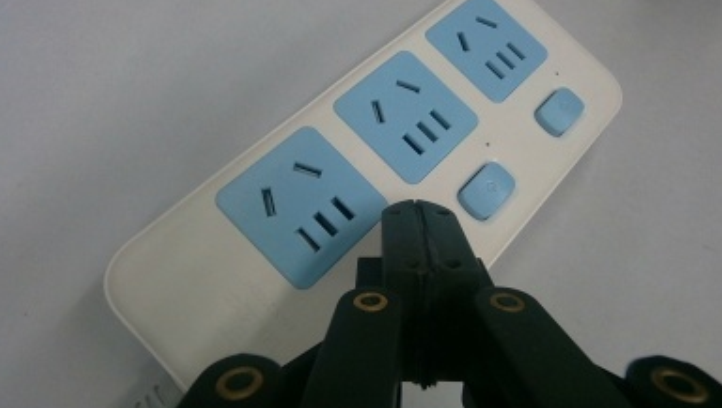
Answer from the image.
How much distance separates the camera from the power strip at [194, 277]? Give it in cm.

10.2 cm

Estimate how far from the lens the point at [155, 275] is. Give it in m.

0.101 m

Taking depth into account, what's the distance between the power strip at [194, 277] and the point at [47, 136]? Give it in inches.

3.1 in

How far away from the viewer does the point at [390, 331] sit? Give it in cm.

6.2 cm

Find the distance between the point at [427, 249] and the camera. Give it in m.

0.081 m

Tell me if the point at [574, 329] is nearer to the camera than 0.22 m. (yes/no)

yes

